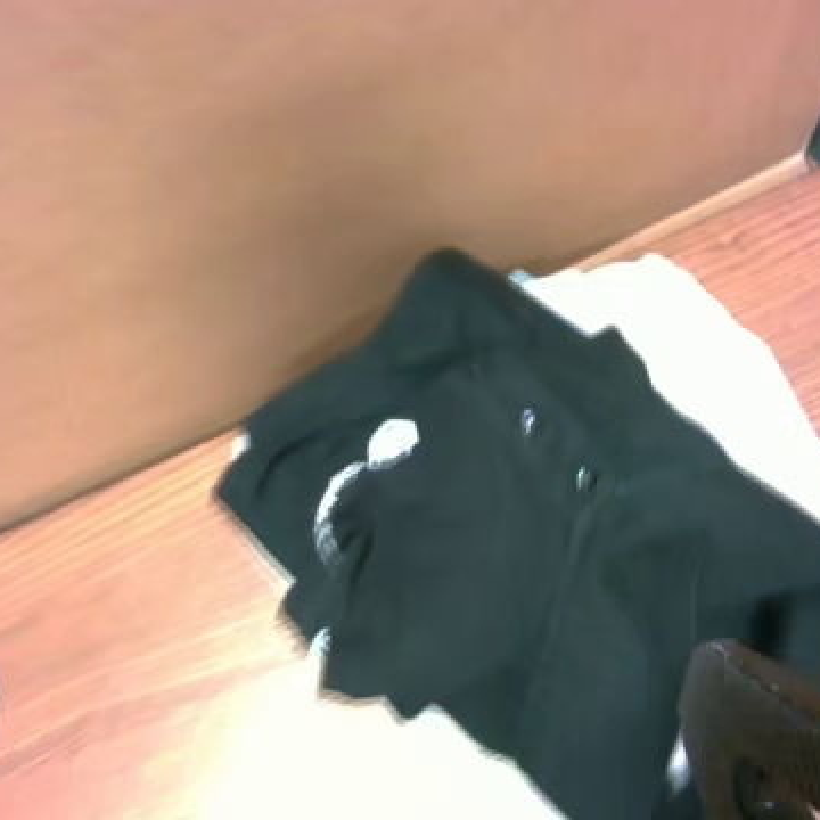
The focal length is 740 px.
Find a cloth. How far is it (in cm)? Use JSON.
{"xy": [556, 543], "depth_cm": 32.4}
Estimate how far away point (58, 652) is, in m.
0.517
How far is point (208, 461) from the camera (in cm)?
55.3
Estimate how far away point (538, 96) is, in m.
0.403
